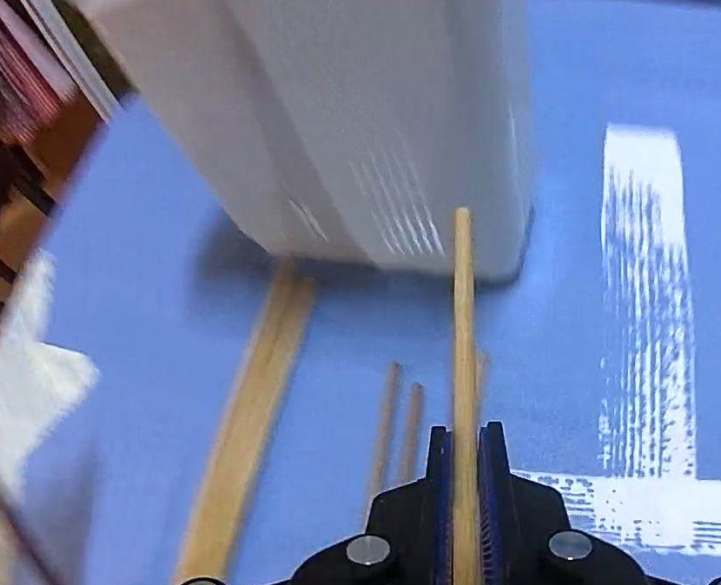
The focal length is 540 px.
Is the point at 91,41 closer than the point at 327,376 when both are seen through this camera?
No

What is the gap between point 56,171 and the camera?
3.975ft

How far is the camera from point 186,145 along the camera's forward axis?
20.4 cm

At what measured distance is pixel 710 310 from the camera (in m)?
0.173

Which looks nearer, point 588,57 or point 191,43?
point 191,43

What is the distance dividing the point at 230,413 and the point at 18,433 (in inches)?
6.12

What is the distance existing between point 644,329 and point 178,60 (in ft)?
0.628

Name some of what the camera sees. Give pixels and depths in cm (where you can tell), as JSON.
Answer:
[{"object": "light wooden chopstick", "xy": [463, 335]}, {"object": "holder", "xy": [357, 92], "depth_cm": 15.0}]

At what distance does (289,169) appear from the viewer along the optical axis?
0.197m

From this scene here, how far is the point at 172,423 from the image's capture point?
0.224 metres

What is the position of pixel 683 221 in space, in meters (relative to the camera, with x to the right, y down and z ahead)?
(0.135, -0.032, 0.196)

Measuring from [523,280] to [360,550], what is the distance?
0.151 m

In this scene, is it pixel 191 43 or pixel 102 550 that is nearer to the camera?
pixel 191 43

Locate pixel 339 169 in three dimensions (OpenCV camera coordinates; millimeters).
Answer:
(-8, -44, 188)

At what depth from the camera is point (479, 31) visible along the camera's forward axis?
0.117 m

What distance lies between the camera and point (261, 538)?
18.4 centimetres

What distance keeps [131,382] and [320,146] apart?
151mm

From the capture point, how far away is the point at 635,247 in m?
0.198
